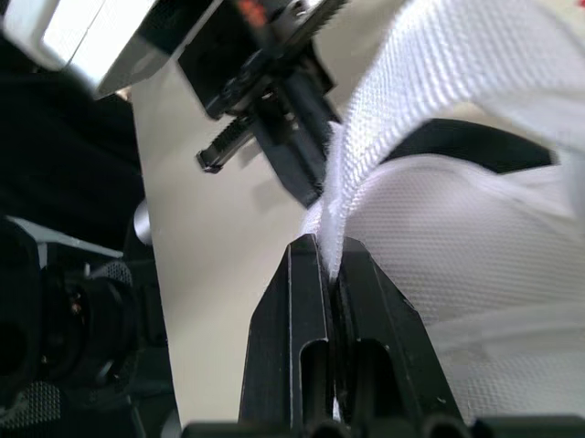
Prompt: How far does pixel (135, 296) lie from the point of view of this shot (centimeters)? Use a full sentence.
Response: Pixel (135, 296) sits 29.0 cm from the camera.

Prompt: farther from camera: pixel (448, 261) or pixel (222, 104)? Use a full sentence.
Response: Of pixel (448, 261) and pixel (222, 104), the one with the larger depth is pixel (222, 104).

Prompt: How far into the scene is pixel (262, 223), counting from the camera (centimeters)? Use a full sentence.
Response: The z-distance from the camera to pixel (262, 223) is 21.0 cm.

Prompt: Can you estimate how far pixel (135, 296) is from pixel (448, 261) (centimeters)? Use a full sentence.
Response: The distance separating pixel (448, 261) and pixel (135, 296) is roughly 26.1 cm.

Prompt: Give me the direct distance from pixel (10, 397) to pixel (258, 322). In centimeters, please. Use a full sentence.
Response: Going straight from pixel (10, 397) to pixel (258, 322) covers 21.2 cm.

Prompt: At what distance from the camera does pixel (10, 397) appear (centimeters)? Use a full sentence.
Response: The z-distance from the camera to pixel (10, 397) is 19.5 cm.

